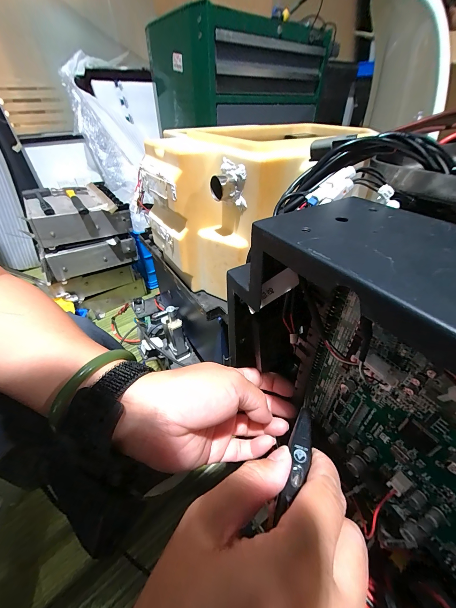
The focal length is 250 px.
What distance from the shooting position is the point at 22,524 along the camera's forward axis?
1.584 feet

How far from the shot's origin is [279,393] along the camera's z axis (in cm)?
22.1

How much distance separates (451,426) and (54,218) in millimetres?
890

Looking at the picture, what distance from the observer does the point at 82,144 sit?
1.342 m

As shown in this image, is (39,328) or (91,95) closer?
(39,328)

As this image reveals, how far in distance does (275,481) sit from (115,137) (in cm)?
168.4

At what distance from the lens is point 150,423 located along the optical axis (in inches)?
5.76

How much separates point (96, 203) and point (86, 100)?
0.906 m

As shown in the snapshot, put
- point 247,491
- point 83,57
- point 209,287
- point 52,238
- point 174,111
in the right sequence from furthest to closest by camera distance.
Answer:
point 174,111 > point 83,57 > point 52,238 > point 209,287 > point 247,491

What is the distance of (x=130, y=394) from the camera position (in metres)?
0.151

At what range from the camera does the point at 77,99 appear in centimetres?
124.2

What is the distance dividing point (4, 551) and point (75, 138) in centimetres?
162.6

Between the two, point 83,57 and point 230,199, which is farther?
point 83,57

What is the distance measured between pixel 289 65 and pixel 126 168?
0.943 meters

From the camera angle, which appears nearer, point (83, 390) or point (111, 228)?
point (83, 390)

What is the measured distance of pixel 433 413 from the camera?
0.116 metres

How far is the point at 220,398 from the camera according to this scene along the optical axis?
156mm

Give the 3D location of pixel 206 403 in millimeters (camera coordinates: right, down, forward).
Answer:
(-13, 60, 151)

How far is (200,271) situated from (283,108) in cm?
115.4

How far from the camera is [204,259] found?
1.353 ft

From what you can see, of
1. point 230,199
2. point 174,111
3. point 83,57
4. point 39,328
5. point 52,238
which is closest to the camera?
point 39,328

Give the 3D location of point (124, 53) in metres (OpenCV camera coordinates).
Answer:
(-0.540, -1.309, 1.311)

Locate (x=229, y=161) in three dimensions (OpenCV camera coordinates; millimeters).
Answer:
(2, -183, 323)
